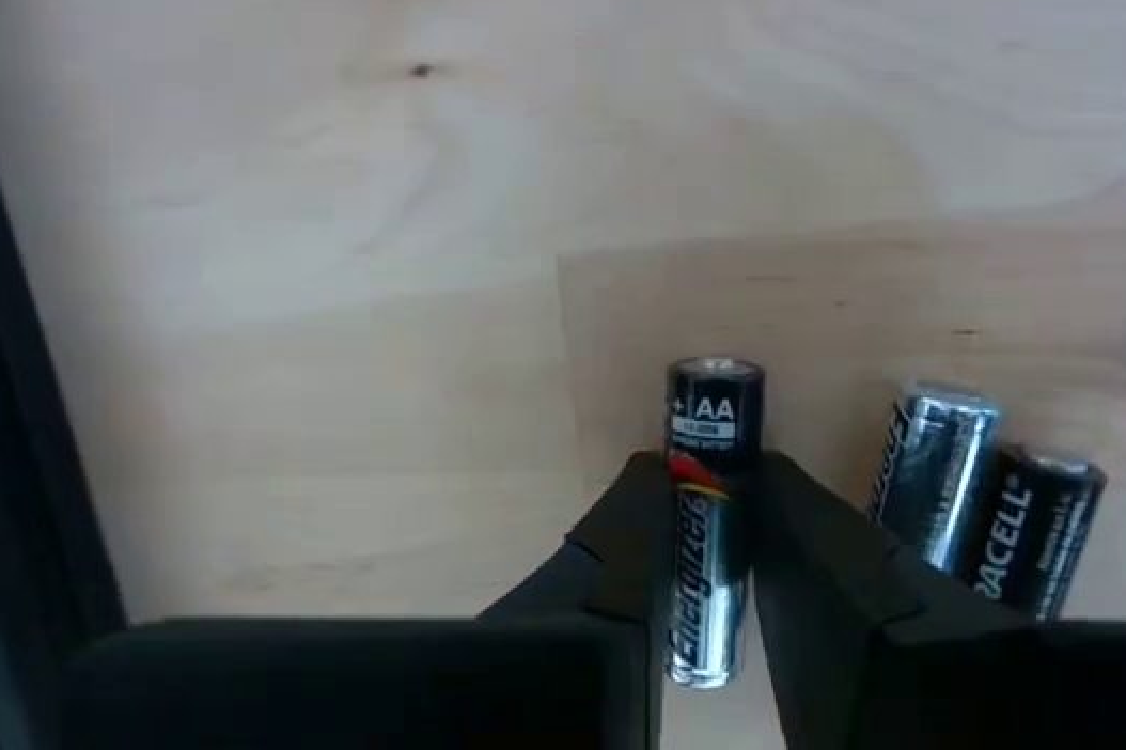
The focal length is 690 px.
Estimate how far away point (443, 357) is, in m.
0.100
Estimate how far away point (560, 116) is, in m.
0.089
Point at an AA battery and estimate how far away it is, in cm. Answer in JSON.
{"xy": [712, 383], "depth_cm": 9.0}
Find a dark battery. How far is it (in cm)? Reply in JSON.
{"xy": [1043, 490], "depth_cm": 8.6}
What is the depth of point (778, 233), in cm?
9.0
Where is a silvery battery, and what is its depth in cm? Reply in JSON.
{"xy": [945, 417], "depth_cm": 8.4}
